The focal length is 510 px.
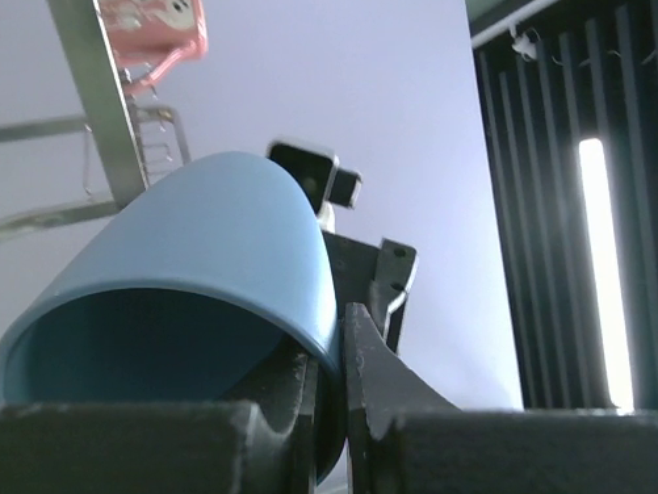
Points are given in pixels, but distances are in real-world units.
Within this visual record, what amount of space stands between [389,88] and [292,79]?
0.16m

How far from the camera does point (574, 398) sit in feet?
8.80

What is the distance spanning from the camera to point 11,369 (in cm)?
11.0

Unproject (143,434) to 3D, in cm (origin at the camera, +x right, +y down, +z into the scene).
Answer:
(-1.2, 1.2, 3.3)

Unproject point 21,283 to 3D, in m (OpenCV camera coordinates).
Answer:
(-0.428, 0.050, 0.717)

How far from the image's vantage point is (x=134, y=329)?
0.499 feet

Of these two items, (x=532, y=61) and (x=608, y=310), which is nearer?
(x=608, y=310)

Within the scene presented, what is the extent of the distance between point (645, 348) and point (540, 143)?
1061 mm

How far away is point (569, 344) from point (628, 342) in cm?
45.6

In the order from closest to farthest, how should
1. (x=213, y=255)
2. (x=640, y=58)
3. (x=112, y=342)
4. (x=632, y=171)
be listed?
(x=213, y=255), (x=112, y=342), (x=640, y=58), (x=632, y=171)

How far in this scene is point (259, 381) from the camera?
89mm

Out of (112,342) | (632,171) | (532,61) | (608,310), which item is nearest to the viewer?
(112,342)

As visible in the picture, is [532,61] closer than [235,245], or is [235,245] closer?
[235,245]

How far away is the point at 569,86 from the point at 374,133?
1.74m

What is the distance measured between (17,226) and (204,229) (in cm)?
44.2

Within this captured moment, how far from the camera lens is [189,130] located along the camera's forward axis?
76.7cm

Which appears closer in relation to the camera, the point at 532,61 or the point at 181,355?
the point at 181,355

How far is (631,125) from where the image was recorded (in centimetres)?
193.4

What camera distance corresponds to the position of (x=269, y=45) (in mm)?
789

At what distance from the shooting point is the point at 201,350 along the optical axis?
163 mm

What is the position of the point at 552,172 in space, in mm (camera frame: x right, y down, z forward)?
(1090, -362, 2479)

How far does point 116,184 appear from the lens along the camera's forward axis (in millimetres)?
453

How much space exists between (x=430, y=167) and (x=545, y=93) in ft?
5.88
